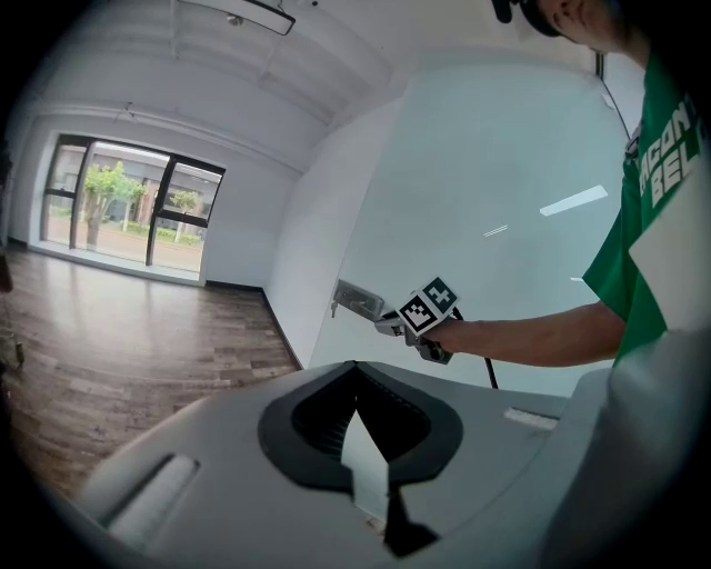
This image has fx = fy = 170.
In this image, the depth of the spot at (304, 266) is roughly 153 cm.
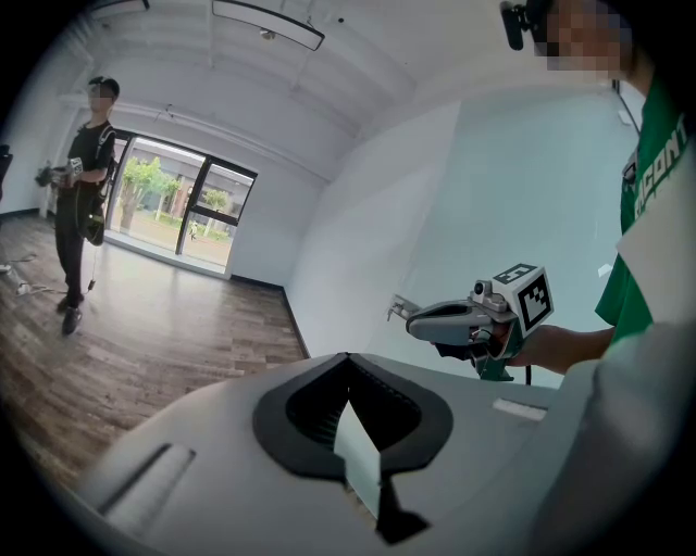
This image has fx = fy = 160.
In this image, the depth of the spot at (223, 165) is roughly 186 cm.
